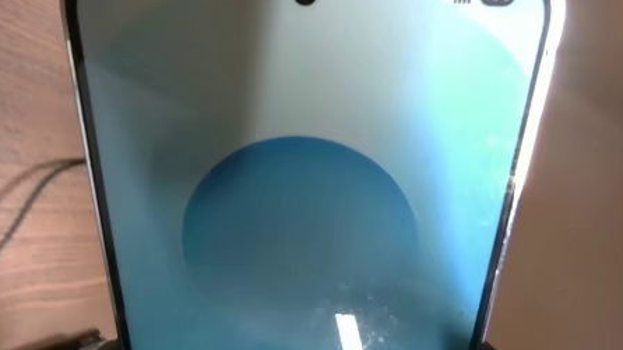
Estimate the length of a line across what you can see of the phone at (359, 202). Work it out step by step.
Actual size ≈ 7.4 cm
Edge pixels: (95, 202), (516, 202)
Size in pixels = 516 - 95 = 421 px
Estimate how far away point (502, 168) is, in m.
0.075
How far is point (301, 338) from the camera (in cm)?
9.1
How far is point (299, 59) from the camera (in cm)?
7.0
